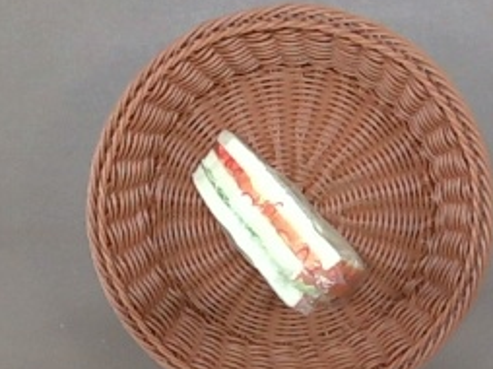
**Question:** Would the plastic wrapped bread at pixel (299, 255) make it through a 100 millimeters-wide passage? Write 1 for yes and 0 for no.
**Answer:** 1

